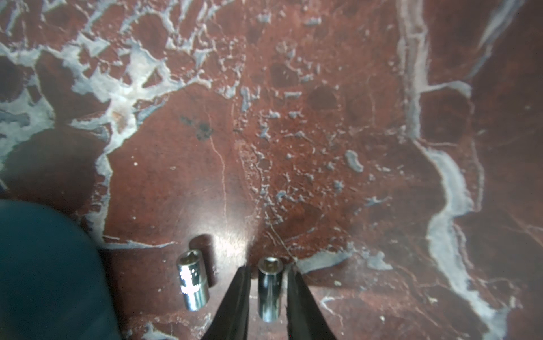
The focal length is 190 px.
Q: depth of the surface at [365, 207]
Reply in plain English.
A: Roughly 8.5 centimeters from the viewpoint.
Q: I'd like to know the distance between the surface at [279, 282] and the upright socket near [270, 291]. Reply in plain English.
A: 0.5 centimeters or so.
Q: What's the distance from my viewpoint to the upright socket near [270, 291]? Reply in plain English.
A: It's about 8.8 centimeters away.
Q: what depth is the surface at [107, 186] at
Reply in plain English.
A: Its depth is about 10.3 centimeters.
